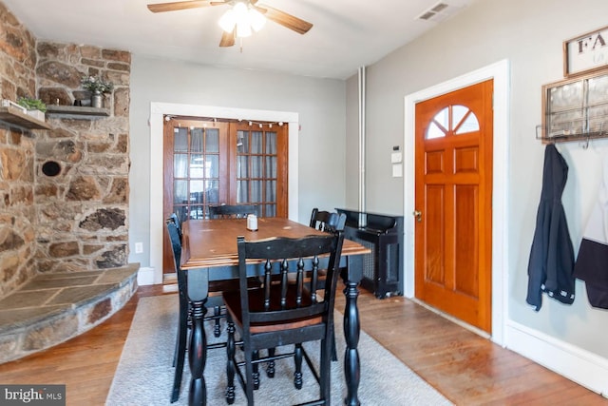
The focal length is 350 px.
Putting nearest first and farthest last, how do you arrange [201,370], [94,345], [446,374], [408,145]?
[201,370] < [446,374] < [94,345] < [408,145]

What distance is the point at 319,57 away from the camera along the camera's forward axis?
396 centimetres

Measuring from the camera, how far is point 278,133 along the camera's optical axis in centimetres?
459

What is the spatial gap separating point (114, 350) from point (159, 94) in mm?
2743

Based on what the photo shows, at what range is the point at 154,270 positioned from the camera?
4047 mm

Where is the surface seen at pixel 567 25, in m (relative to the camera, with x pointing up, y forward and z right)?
(1.07, 2.12, 1.58)

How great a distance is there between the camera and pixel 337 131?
4812 mm

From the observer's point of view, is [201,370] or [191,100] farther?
[191,100]

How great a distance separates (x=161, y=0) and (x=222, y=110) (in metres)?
1.54

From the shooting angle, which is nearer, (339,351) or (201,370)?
(201,370)

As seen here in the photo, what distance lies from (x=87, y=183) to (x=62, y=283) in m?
1.09

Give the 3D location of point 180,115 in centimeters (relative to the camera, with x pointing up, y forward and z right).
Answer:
(101, 409, -144)

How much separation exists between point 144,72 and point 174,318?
2698 mm

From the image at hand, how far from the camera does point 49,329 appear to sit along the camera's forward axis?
253cm

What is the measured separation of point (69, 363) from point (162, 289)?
1.57 meters

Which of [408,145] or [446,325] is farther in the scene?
[408,145]

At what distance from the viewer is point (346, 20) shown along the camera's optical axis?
121 inches

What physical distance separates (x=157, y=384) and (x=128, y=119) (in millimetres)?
2916

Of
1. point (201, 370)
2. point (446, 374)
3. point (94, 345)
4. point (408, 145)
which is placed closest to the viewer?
point (201, 370)

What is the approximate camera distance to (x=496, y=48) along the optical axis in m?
2.59

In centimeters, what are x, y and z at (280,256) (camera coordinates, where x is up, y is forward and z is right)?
(-22, 143, -9)

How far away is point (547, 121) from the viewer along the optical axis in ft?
7.28

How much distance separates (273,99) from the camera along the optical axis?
177 inches
